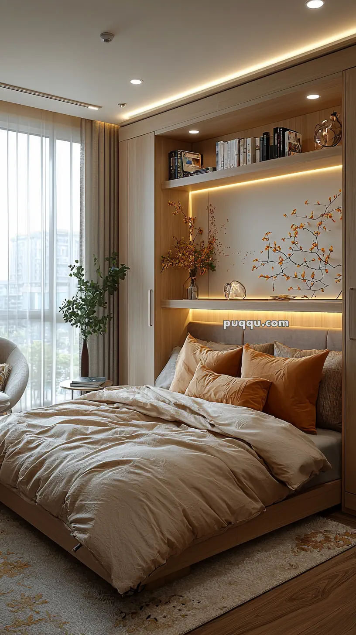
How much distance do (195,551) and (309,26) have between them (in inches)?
111

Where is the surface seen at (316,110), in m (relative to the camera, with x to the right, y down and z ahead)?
(0.95, -1.42, 3.75)

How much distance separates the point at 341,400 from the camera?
325 centimetres

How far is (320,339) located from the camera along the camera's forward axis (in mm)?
3641

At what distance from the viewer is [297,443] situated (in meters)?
2.88

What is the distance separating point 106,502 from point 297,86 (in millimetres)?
2666

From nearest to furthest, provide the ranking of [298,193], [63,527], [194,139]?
[63,527], [298,193], [194,139]

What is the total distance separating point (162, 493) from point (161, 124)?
3129 mm

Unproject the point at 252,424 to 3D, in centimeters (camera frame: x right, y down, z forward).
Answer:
(40, 57, 291)

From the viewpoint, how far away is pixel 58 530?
99.2 inches

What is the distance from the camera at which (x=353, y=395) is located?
10.3 ft

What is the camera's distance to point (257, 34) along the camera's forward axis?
3166mm

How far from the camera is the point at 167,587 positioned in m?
2.32

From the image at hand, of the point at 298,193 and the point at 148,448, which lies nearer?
the point at 148,448

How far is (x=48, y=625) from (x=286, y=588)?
38.9 inches

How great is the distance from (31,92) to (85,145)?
0.80 meters

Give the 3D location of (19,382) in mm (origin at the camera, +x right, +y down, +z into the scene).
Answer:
(-1202, 491, 4141)

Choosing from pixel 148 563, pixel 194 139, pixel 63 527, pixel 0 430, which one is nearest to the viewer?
pixel 148 563

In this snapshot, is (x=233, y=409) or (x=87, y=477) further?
(x=233, y=409)

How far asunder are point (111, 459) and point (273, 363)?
1.38 metres

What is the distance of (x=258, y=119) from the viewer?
3977 millimetres

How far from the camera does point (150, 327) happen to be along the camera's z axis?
15.0 ft

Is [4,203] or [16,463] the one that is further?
[4,203]
